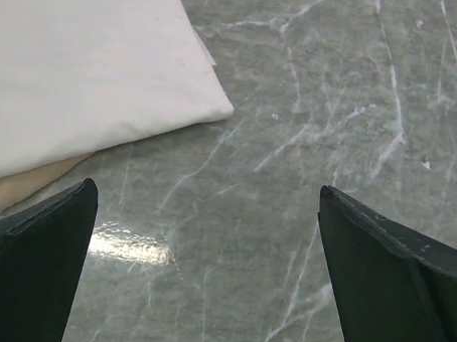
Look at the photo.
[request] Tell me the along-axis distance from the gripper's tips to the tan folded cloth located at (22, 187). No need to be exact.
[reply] That'd be 10 cm.
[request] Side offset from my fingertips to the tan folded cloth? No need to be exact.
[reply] Approximately 16 cm to the left.
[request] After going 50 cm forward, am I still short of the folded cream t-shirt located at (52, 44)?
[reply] no
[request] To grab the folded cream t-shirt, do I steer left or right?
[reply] Left.
